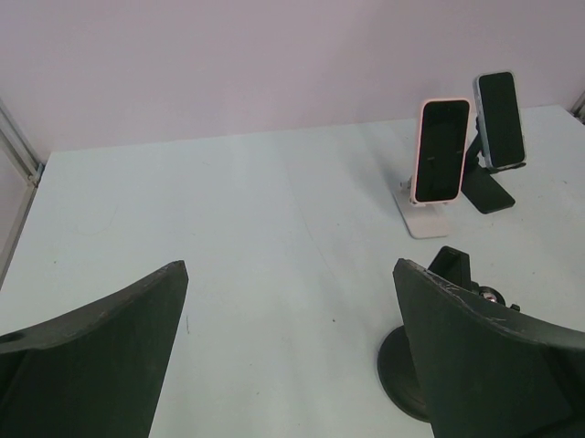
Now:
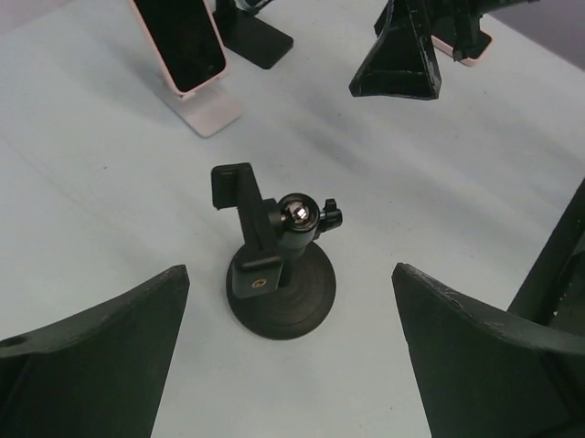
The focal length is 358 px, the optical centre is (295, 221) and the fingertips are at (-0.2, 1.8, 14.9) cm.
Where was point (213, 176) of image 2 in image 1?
[441, 251]
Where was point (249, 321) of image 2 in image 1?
[387, 381]
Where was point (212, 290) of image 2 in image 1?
[371, 342]
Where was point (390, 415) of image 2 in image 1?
out of view
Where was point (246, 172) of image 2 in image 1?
[465, 258]
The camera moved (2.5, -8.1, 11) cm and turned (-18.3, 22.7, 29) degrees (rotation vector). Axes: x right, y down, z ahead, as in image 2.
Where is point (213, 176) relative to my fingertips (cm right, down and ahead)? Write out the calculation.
Match in image 1: (441, 251)
Lens distortion: small
Corrected for the turn = (441, 251) rotated by (18.3, -22.7, -29) degrees = (267, 102)
Shift in y = 102 - 176 = -74 px
Pixels from centre = 102 - 221 = -119 px
Depth = (focal length * move down - pixels from centre * move ahead) / shift = (358 * (-8.1) - (-119) * 11) / (-74) = (-2899.8 - (-1309)) / (-74) = -1590.8 / (-74) = 21.5 cm
Right of the camera = (x - centre x) * depth / focal length = (213 - 295) * 21.5 / 358 = -4.9 cm
Down from the camera = (y - centre y) * depth / focal length = (176 - 221) * 21.5 / 358 = -2.7 cm
From the fingertips = (right, down, depth) - fingertips = (-4.9, -2.7, 21.5) - (-0.2, 1.8, 14.9) = (-4.7, -4.5, 6.6) cm
Between the fingers? no
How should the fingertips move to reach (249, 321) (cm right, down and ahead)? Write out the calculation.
Match in image 1: (387, 381)
Lens distortion: small
Corrected for the turn = (387, 381) rotated by (18.3, -22.7, -29) degrees = (278, 233)
Shift in y = 233 - 321 = -88 px
Pixels from centre = 233 - 221 = 12 px
Depth = (focal length * move down - pixels from centre * move ahead) / shift = (358 * (-8.1) - 12 * 11) / (-88) = (-2899.8 - 132) / (-88) = -3031.8 / (-88) = 34.5 cm
Right of the camera = (x - centre x) * depth / focal length = (249 - 295) * 34.5 / 358 = -4.4 cm
Down from the camera = (y - centre y) * depth / focal length = (321 - 221) * 34.5 / 358 = 9.6 cm
From the fingertips = (right, down, depth) - fingertips = (-4.4, 9.6, 34.5) - (-0.2, 1.8, 14.9) = (-4.2, 7.8, 19.6) cm
Between the fingers? no
